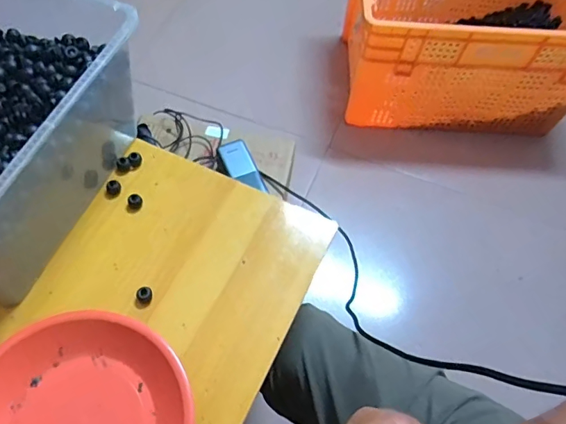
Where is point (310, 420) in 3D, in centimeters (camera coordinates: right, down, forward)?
(3.1, 24.5, 51.4)

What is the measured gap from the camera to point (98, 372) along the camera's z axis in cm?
39.1

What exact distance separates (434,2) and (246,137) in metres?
0.791

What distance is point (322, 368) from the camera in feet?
1.633

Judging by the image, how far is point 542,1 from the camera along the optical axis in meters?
1.311

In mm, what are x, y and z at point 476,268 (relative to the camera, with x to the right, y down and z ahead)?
(490, 154, 1208)

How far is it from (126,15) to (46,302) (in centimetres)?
27.8

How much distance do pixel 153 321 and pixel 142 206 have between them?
131mm

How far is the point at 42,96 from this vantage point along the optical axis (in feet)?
1.419

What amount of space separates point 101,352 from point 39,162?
18.0 centimetres

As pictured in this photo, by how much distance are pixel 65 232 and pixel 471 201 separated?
0.948 metres

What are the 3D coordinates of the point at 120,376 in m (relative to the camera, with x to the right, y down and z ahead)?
(-0.148, 0.150, 0.391)

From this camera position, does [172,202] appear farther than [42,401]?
Yes

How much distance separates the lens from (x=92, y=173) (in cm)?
48.6

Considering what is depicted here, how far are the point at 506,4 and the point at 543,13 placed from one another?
94mm

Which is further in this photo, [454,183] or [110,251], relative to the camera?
[454,183]

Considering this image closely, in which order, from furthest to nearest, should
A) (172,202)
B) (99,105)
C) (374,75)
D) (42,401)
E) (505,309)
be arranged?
(505,309) → (374,75) → (172,202) → (99,105) → (42,401)

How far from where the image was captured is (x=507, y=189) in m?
1.173

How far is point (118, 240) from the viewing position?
1.533ft

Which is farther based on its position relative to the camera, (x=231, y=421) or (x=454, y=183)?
(x=454, y=183)

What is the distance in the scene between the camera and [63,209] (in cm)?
45.3

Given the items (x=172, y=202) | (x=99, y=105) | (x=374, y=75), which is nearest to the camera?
(x=99, y=105)

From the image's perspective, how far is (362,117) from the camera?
1177 millimetres
